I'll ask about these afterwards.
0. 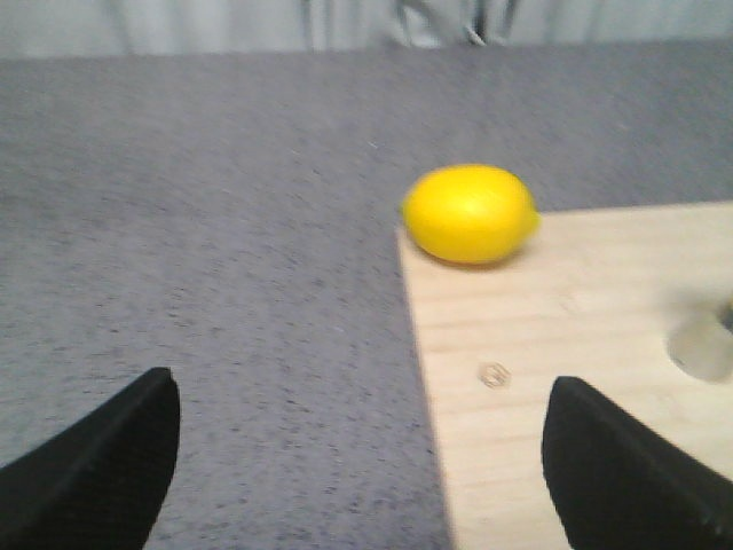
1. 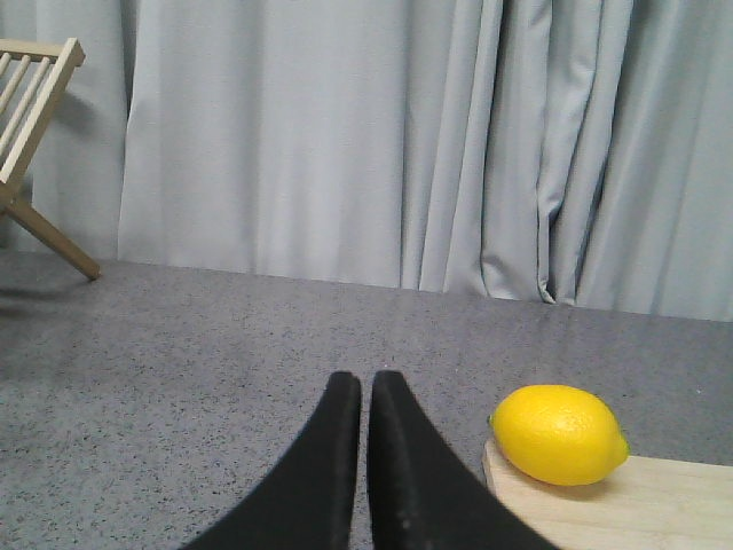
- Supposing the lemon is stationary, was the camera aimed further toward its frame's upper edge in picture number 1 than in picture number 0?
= yes
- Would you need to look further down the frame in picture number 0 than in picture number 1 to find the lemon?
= no
